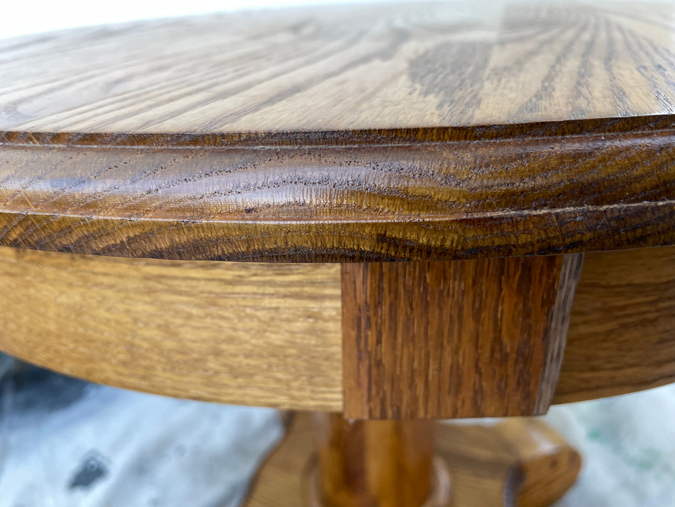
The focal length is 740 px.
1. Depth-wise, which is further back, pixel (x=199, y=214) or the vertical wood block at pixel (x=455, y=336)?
The vertical wood block at pixel (x=455, y=336).
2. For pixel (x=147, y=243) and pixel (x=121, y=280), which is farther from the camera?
Pixel (x=121, y=280).
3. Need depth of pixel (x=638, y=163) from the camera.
24.0 centimeters.
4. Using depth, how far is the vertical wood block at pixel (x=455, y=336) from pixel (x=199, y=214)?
11.2 centimeters.
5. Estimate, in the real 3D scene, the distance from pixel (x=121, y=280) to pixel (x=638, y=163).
19.7 centimeters.
